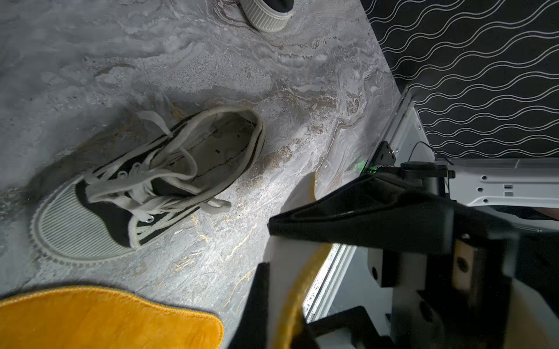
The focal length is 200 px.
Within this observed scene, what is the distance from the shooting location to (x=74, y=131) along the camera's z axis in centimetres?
19.6

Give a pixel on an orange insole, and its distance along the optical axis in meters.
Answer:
(295, 287), 0.074 meters

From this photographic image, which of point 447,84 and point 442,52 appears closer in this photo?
point 442,52

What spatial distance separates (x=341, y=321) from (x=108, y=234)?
8.49 inches

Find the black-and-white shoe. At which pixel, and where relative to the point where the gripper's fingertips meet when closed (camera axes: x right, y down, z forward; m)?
(145,193), offset (-0.110, -0.028, 0.071)

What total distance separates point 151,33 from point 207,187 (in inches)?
7.41

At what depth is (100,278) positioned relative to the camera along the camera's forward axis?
0.208 metres

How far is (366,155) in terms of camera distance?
0.453 metres

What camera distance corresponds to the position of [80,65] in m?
0.197

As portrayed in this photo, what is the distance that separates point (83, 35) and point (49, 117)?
0.085 m

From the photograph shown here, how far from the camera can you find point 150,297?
9.14 inches

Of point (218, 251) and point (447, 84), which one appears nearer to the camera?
point (218, 251)

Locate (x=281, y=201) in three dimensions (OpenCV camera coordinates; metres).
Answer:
(0.010, 0.058, 0.329)

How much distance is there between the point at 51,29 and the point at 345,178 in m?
0.457

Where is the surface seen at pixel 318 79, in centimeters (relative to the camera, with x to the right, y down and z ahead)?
(8.2, -15.1, 37.0)

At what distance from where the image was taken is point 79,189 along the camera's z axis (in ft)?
0.561

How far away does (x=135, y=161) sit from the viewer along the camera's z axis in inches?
7.03

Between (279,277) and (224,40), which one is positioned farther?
(224,40)

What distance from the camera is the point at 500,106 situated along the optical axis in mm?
445
